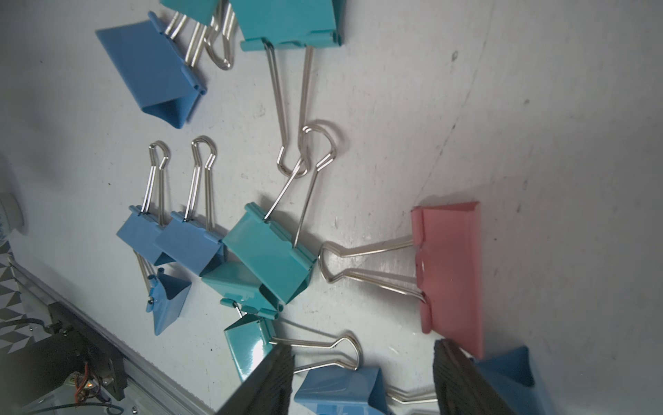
Prompt: For alignment with the blue clip near [162, 82], what lateral step should the arm take?
Response: 10.3 centimetres left

Prompt: Lining up with the pink binder clip near [445, 239] — what's the left/right and up/down move for the gripper?
Response: 3.2 centimetres right / 4.2 centimetres up

Prompt: In the approach direction, what's the distance between the fingertips and the pink binder clip near [445, 239]?
Response: 1.1 centimetres

Prompt: In the direction the gripper is pointing, how far off is the blue clip near [162, 82]?
Response: 7.8 centimetres

